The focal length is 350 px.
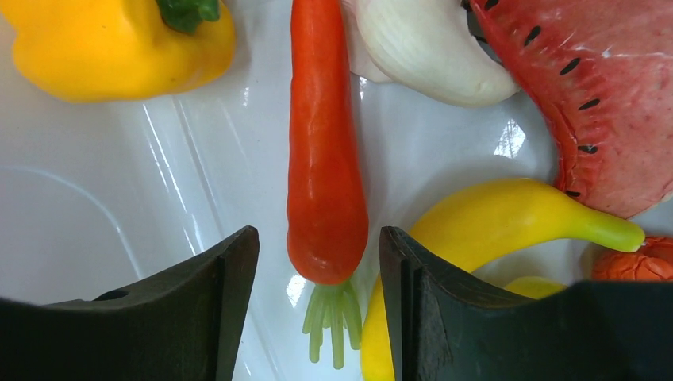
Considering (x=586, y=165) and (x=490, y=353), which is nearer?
(x=490, y=353)

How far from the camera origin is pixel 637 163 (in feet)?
0.429

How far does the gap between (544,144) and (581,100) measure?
0.153 feet

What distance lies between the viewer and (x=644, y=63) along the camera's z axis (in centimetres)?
10.5

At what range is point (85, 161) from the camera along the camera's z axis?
0.175m

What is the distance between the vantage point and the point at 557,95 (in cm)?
12.1

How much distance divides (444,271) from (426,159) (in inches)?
3.68

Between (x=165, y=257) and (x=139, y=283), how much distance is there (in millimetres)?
137

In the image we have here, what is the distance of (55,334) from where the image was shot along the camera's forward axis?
0.140 ft

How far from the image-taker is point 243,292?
0.121 metres

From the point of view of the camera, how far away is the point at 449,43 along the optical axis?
0.371ft

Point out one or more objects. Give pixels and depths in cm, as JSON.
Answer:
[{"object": "yellow pepper", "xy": [111, 44], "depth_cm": 11.9}, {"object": "orange-red carrot", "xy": [325, 175], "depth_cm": 15.4}, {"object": "watermelon slice", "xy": [591, 95], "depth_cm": 11.8}, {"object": "banana", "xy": [508, 218], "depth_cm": 14.3}]

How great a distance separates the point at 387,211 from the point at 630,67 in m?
0.115

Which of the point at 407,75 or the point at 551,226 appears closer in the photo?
the point at 407,75

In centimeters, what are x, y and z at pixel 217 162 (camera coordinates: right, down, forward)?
(-6.8, -1.8, 19.6)

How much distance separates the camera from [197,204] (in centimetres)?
20.7

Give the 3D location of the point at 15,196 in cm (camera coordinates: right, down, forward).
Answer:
(-13.7, 0.1, 14.6)

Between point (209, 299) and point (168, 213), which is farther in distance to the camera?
point (168, 213)
